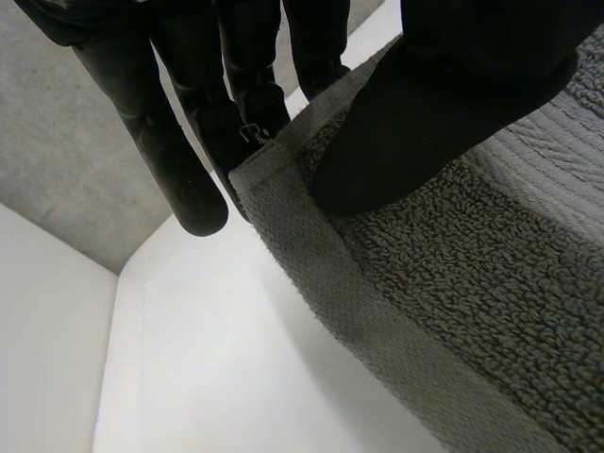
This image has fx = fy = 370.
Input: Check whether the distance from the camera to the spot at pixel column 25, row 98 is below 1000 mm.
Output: Yes.
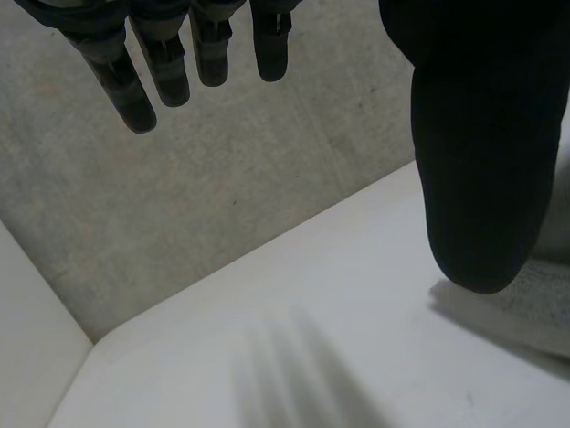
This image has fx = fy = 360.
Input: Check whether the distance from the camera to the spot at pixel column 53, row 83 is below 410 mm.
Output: No.
